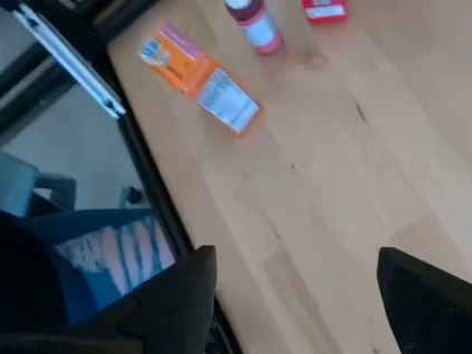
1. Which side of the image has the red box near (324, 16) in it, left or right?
Right.
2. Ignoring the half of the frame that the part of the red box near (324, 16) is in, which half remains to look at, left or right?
Left.
